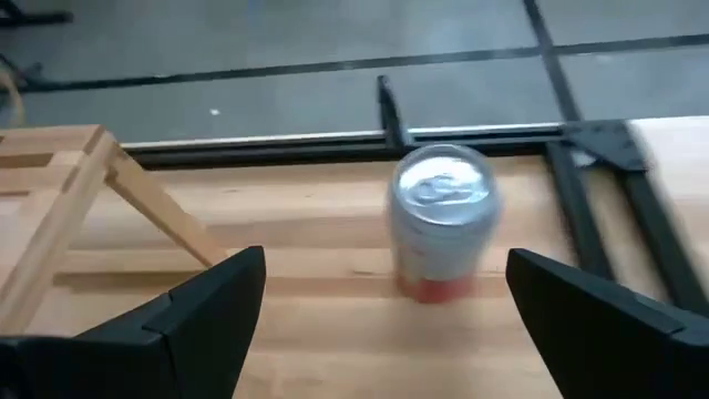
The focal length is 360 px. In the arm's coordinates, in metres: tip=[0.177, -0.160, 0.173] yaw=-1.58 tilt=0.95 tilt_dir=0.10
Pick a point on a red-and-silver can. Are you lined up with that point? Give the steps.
Red-and-silver can: at (443, 223)
Going straight down, the gripper lands at: (413, 363)
Gap right in the picture ≈ 0.024 m
Gap up in the picture ≈ 0.051 m
Picture right, in the arm's axes = (cos(yaw), sin(yaw)) = (cos(-1.58), sin(-1.58)) = (-0.009, -1.000)
Picture up, in the arm's axes = (-sin(yaw), cos(yaw)) = (1.000, -0.009)
Move = gap right × picture right + gap up × picture up = 0.024 × (-0.009, -1.000) + 0.051 × (1.000, -0.009) = (0.051, -0.024) m
Goal = tip + move = (0.177, -0.160) + (0.051, -0.024) = (0.228, -0.184) m
Distance to move = √(0.051² + (-0.024)²) = 0.056 m
Lined up (within 0.02 m)? 0.056 ≥ 0.02, so no
